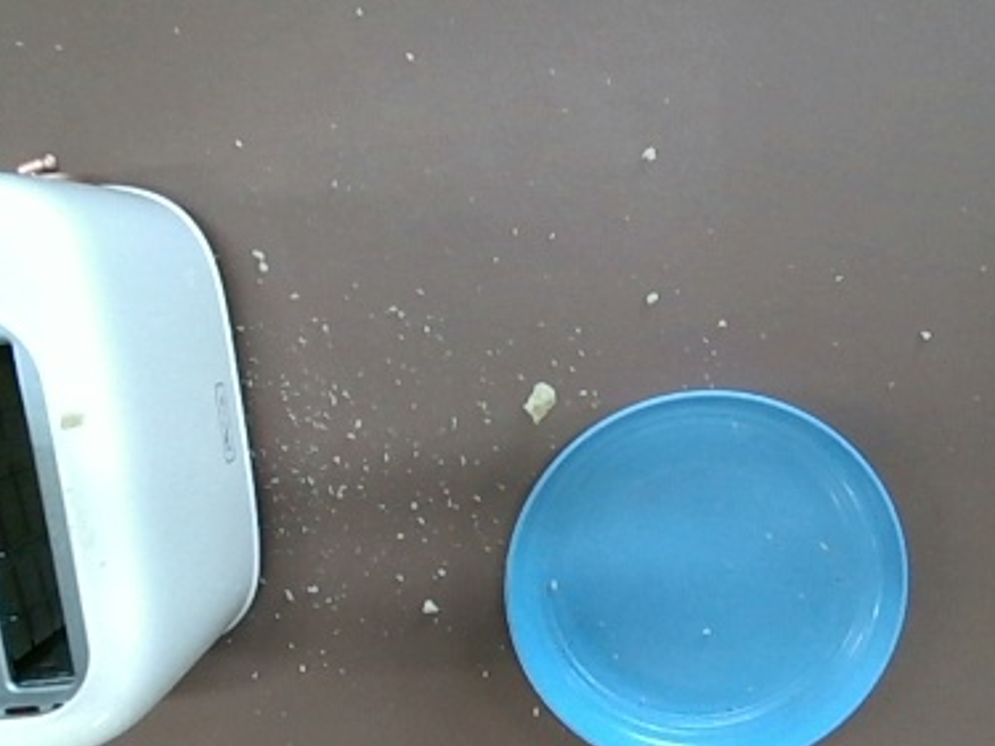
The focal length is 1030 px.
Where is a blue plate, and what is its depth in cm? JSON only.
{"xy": [707, 593], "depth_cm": 53.0}
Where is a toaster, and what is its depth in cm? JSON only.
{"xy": [46, 319], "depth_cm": 35.8}
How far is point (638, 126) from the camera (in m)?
0.497
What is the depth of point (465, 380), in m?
0.520
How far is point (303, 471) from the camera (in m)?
0.531
